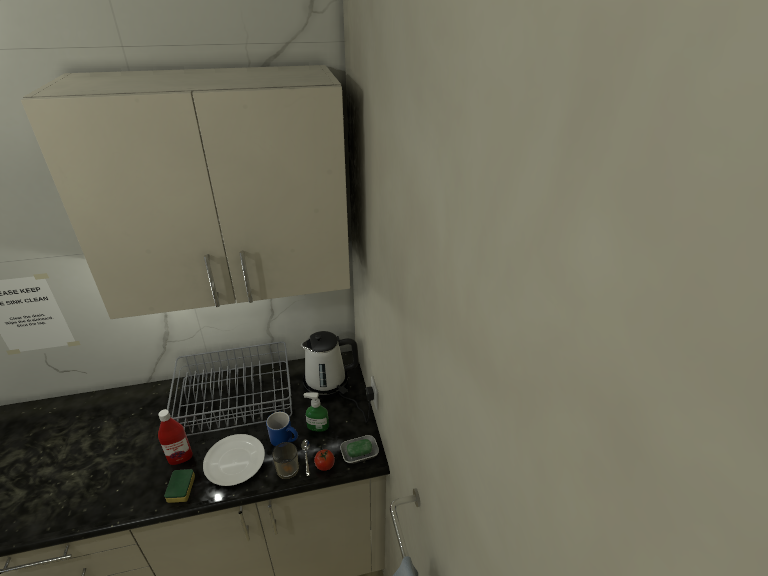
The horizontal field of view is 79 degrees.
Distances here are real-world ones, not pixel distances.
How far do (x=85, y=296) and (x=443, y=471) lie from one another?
137.8 centimetres

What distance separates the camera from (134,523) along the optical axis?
139.7 centimetres

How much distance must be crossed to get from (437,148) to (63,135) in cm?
88.3

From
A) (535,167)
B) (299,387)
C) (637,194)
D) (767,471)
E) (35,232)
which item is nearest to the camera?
(767,471)

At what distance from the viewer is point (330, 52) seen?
53.92 inches

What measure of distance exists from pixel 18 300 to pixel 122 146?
851 mm

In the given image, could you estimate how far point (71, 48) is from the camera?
1220mm

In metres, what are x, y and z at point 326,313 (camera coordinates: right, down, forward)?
(-0.233, 0.104, 1.890)

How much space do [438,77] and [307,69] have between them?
2.530 feet

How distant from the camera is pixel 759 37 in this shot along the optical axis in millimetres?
239

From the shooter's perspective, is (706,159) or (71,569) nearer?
(706,159)

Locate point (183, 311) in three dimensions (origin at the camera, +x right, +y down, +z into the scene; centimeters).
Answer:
(-74.4, 8.7, 172.9)

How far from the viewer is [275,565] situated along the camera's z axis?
179.8cm

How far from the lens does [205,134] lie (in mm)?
1122

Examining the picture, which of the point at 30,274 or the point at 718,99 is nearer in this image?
the point at 718,99

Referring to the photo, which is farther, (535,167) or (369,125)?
(369,125)

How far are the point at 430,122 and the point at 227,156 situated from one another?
63.5 cm

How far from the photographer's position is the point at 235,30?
1.284m

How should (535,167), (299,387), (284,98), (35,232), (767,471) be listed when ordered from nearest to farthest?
(767,471) → (535,167) → (284,98) → (35,232) → (299,387)

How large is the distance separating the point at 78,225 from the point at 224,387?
887mm

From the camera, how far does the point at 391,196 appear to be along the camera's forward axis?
3.432 feet

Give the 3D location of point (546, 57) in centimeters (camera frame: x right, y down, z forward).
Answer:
(14.6, -20.6, 41.7)

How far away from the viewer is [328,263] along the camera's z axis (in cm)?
140.1
